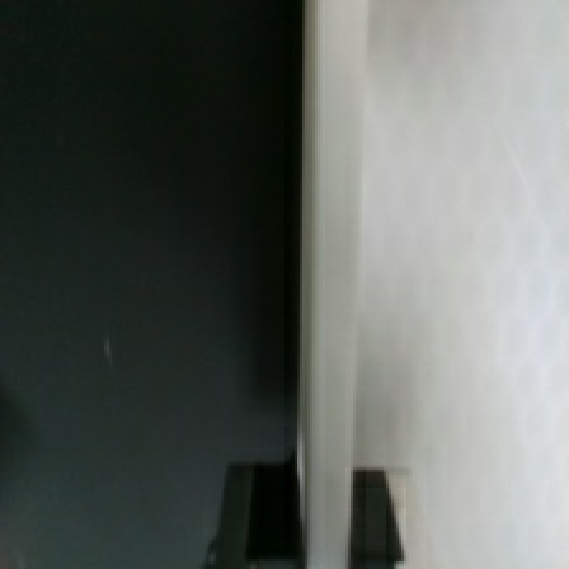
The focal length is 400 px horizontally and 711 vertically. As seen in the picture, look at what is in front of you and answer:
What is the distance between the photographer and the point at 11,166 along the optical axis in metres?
0.103

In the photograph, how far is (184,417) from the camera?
0.116m

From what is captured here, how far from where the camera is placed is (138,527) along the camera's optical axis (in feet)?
0.400

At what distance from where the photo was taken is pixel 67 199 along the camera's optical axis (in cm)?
10.5

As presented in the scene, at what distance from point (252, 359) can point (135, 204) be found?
0.039 meters

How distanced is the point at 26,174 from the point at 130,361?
0.124 ft

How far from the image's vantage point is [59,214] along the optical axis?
106 mm

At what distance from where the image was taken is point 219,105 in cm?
10.2

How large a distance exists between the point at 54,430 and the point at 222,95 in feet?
0.240

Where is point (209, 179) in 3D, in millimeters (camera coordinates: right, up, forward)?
(-21, 15, 105)

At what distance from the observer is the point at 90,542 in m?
0.122

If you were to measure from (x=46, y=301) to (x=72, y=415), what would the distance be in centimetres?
2.0

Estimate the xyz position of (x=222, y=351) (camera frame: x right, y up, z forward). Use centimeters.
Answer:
(-1.9, -1.1, 11.3)

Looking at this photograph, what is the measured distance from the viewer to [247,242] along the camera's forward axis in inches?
4.26

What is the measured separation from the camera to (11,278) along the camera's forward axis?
10.8 centimetres

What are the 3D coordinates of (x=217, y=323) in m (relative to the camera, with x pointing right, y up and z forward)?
(-0.020, -0.007, 0.112)

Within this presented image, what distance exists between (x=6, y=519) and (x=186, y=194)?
80 millimetres

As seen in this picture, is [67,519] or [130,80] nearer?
[130,80]
